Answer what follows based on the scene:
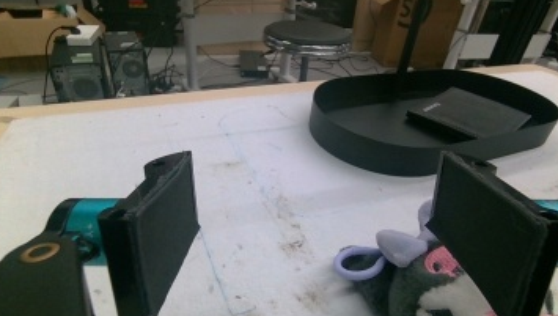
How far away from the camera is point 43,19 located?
1.910 meters

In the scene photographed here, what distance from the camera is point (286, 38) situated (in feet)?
3.764

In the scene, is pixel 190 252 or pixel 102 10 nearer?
pixel 190 252

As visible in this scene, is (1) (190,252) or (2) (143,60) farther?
(2) (143,60)

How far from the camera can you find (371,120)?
37.6cm

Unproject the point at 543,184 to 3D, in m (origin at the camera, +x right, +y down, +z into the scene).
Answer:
(0.236, 0.024, 0.298)

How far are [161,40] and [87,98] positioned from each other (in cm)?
141.7

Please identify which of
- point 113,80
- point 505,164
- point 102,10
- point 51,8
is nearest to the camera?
point 505,164

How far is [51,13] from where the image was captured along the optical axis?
2.075 metres

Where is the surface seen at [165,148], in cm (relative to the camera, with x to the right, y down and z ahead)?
(-9.9, -0.8, 29.9)

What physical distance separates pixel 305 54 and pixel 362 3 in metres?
1.969

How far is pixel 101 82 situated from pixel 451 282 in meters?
1.431

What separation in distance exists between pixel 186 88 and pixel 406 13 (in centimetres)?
172.2

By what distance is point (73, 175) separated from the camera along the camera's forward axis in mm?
259

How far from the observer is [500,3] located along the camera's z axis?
7.947 feet

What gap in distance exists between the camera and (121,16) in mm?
2452

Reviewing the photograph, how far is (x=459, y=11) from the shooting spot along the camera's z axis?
2.416 m
